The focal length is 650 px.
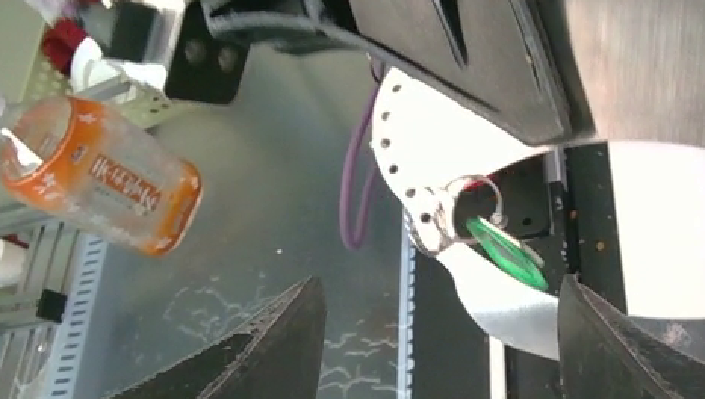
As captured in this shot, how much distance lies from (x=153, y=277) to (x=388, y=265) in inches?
9.86

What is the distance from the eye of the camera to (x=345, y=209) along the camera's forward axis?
1.832 ft

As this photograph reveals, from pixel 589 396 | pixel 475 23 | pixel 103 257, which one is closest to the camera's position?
pixel 589 396

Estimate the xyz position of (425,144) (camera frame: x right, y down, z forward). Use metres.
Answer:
(0.024, -0.017, 0.207)

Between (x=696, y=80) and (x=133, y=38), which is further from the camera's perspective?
(x=133, y=38)

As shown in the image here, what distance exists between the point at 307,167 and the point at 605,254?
28.0 centimetres

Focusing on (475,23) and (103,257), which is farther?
(103,257)

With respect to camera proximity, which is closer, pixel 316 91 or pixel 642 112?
pixel 642 112

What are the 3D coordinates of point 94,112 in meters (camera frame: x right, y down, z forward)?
(-0.203, -0.069, 0.557)

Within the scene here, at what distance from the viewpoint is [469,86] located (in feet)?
0.612

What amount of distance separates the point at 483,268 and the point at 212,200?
1.571 ft

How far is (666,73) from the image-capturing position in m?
0.165

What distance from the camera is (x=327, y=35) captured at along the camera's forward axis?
204 millimetres

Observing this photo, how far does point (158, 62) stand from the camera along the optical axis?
253 millimetres

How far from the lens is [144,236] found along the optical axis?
1.999 ft

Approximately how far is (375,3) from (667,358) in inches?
5.56

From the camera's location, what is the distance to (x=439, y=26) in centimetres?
18.9

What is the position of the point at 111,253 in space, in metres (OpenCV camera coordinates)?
(-0.238, 0.054, 0.690)

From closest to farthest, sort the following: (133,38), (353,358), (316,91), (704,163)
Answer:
(133,38)
(704,163)
(353,358)
(316,91)

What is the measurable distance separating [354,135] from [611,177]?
0.767 ft

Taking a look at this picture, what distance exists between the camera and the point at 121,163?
0.572m

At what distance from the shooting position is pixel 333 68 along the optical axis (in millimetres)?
645
